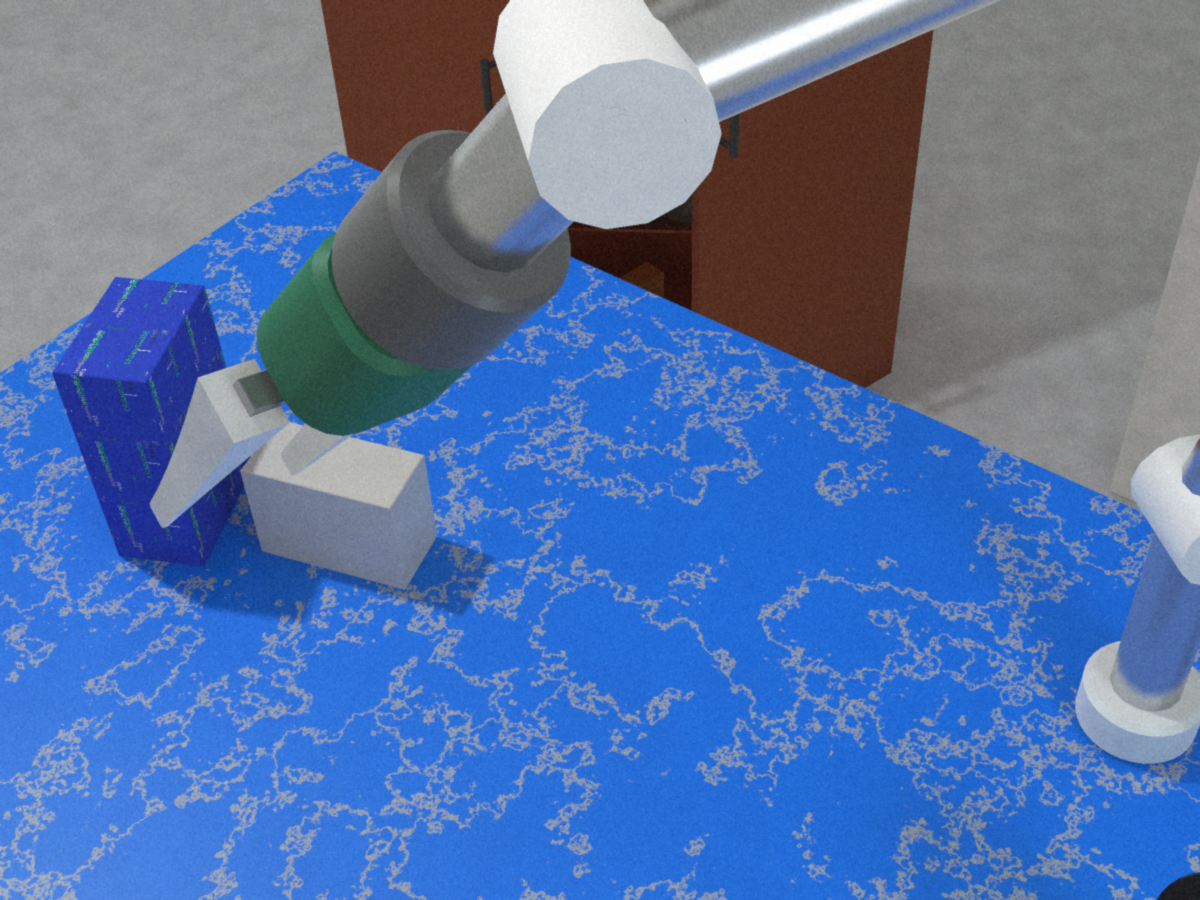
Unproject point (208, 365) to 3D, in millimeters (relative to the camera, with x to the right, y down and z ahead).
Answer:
(-259, -56, 1054)

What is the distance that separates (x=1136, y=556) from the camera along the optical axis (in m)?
1.063

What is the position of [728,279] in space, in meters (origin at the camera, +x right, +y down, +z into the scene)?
(0.173, -0.230, 2.146)

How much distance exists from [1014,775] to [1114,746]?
6.1 cm

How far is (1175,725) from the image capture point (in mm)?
923

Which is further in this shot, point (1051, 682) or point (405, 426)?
point (405, 426)

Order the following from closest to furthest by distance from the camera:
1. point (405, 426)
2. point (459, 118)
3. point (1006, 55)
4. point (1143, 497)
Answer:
point (1143, 497)
point (405, 426)
point (459, 118)
point (1006, 55)

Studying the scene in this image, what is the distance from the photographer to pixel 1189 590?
2.807 feet

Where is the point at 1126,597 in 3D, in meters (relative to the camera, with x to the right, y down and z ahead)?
(0.343, 0.096, 1.038)

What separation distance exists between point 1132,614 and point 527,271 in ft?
1.738

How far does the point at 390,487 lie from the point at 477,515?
0.104 metres

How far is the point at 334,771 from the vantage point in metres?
0.962

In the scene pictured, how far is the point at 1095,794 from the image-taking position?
3.058 ft

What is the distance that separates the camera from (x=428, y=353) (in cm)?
52.2

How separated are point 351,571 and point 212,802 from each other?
18.8 cm

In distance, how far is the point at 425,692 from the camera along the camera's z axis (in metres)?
1.002

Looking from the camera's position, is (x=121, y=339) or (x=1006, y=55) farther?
(x=1006, y=55)

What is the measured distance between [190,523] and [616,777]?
0.333 m

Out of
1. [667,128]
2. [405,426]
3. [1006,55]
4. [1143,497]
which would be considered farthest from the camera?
[1006,55]

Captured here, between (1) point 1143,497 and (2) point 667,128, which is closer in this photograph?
(2) point 667,128

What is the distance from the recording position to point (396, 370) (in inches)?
20.87

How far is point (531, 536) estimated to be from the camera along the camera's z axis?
1.095m

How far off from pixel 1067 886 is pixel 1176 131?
242.8 centimetres
